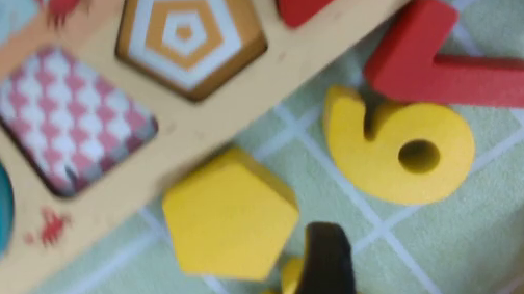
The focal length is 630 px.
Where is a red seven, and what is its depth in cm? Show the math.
Position in the image: (446, 63)
Endpoints: (388, 31), (501, 106)
Size in the image = √((501 − 388)² + (106 − 31)²) = 136 px
Actual size ≈ 3.3 cm
Distance from the camera = focal length × actual size / size in the image = 630 × 3.3 / 136 = 15.3 cm
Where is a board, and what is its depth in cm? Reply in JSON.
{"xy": [224, 110], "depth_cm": 15.6}
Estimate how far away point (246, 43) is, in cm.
15.3
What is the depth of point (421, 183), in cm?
15.8
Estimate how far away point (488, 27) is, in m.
0.158
